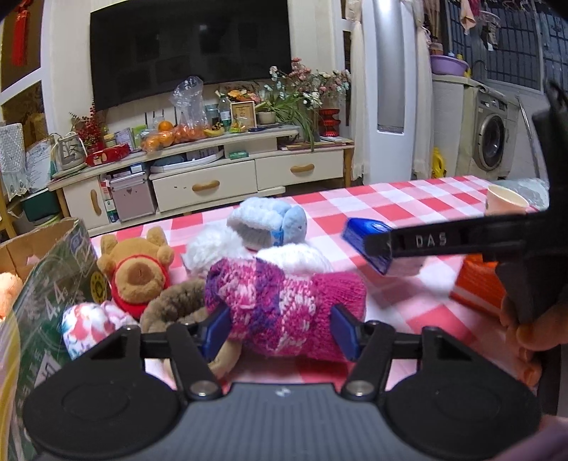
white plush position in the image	(x=219, y=248)
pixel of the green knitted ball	No green knitted ball in view.
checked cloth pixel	(x=391, y=209)
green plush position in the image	No green plush visible.
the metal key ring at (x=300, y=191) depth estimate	Metal key ring not visible.
